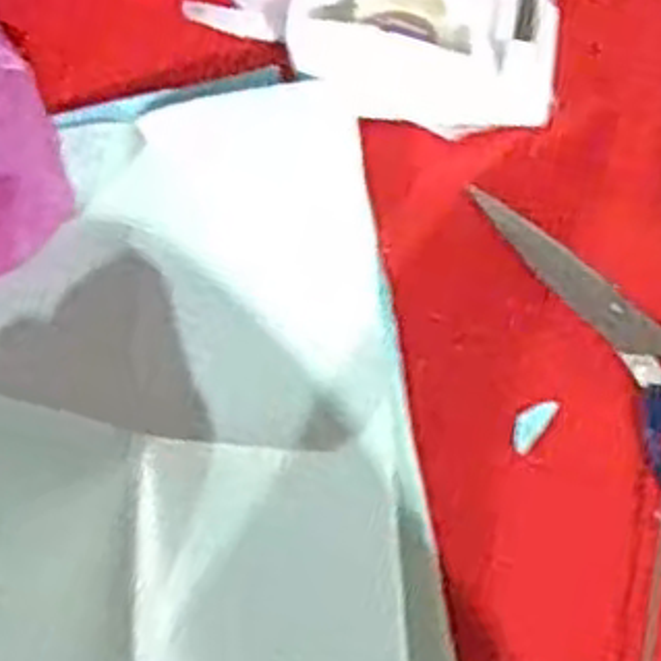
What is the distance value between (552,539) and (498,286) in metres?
0.097

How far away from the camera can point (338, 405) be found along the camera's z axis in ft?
1.449

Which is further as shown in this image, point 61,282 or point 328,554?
point 61,282

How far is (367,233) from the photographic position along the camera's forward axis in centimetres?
46.3

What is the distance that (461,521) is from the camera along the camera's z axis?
43.6 centimetres

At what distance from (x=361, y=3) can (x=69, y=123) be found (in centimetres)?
12.1

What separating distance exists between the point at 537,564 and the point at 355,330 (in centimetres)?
10.1

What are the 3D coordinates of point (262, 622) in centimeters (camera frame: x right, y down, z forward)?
(-2.1, 9.3, 42.0)

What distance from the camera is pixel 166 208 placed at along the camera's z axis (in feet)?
1.573

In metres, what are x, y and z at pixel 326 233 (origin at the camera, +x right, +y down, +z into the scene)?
(-0.001, -0.036, 0.464)

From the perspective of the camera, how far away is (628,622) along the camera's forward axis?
41.3 centimetres

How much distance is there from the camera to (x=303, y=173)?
1.552ft

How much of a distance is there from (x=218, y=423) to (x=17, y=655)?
0.097 metres

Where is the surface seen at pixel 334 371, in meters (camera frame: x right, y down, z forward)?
(0.002, 0.014, 0.446)

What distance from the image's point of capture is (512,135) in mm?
486

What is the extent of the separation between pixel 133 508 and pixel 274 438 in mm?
53

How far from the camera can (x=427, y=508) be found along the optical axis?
437 mm

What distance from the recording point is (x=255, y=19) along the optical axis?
1.674 ft

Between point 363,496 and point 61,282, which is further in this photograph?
point 61,282
